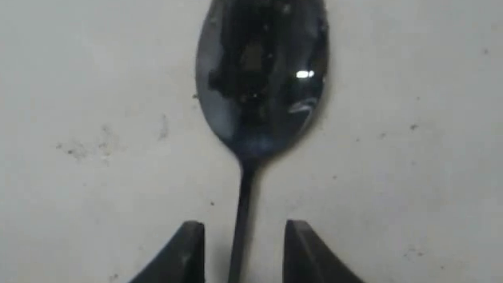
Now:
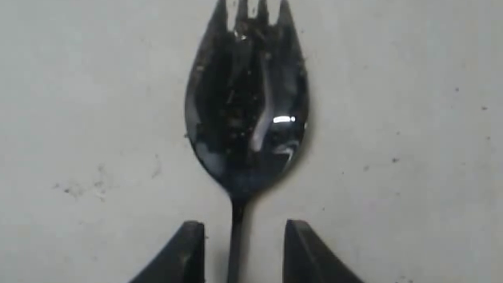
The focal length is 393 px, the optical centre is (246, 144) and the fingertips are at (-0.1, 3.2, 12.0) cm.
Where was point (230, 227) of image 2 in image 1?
[237, 199]
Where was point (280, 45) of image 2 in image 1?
out of view
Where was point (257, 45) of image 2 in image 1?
out of view
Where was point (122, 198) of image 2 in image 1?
[127, 162]
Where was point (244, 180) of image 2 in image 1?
[254, 144]
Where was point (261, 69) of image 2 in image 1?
[279, 22]
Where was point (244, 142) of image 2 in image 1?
[256, 104]
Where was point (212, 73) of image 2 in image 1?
[226, 28]
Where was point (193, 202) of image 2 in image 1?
[201, 171]
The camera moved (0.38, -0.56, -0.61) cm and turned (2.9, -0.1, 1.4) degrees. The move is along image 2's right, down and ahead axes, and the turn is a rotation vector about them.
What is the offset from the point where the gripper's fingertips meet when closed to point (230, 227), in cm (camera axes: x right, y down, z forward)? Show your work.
Same point in image 1: (237, 199)
Lens distortion: small
Corrected for the turn = (237, 199) rotated by (-2.9, 0.1, -1.4) degrees = (239, 220)
Parallax in x = 239 - 230 = 9 px, too small to triangulate
Estimated depth ≈ 14.2 cm
Right of the camera = (x - centre x) · depth / focal length = (230 - 246) · 14.2 / 393 = -0.6 cm
Down from the camera = (y - centre y) · depth / focal length = (227 - 144) · 14.2 / 393 = 3.0 cm
Offset = (right, down, depth) - fingertips = (-0.6, 3.0, 14.2) - (-0.1, 3.2, 12.0) = (-0.5, -0.2, 2.2) cm
Between the fingers? no
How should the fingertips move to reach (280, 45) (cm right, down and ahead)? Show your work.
Same point in image 1: out of view, so can't triangulate
Estimated depth ≈ 11.7 cm
Right of the camera = (x - centre x) · depth / focal length = (280 - 246) · 11.7 / 393 = 1.0 cm
Down from the camera = (y - centre y) · depth / focal length = (45 - 144) · 11.7 / 393 = -2.9 cm
Offset = (right, down, depth) - fingertips = (1.0, -2.9, 11.7) - (-0.1, 3.2, 12.0) = (1.1, -6.1, -0.3) cm
Between the fingers? no
